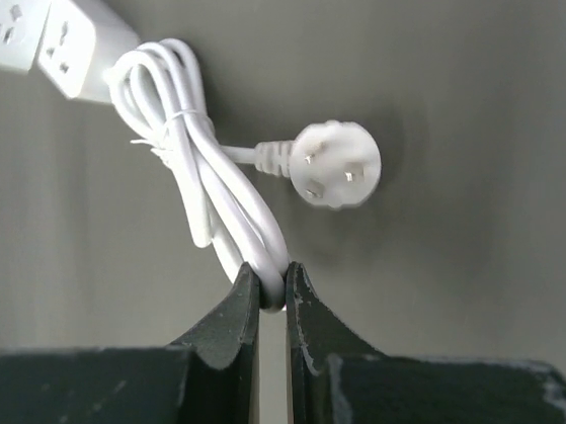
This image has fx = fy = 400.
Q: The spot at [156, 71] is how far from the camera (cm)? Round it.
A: ~20 centimetres
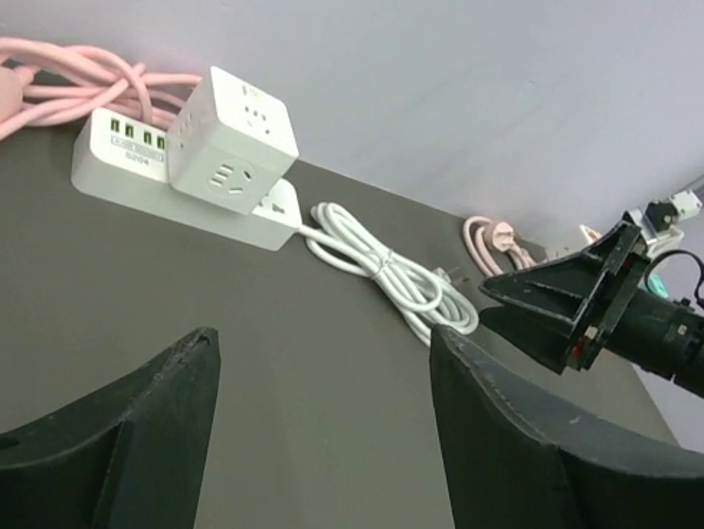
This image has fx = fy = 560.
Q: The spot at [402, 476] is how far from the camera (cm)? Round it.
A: ~38 centimetres
